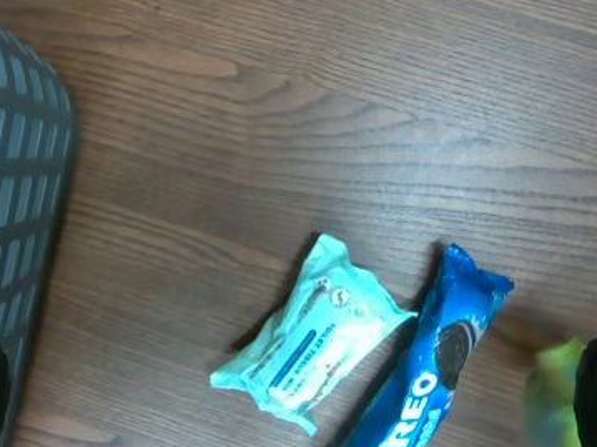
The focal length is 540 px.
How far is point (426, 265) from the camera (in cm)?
38.8
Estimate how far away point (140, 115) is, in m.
0.394
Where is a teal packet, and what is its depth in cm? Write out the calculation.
Pixel: (340, 316)
Edges: (262, 409), (370, 272)
Span in pixels = √((370 − 262)² + (409 − 272)²) = 174 px
Physical span ≈ 11.6 cm
Distance from the camera = focal length × physical span / span in pixels = 540 × 11.6 / 174 = 36.0 cm
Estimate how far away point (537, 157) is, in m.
0.384
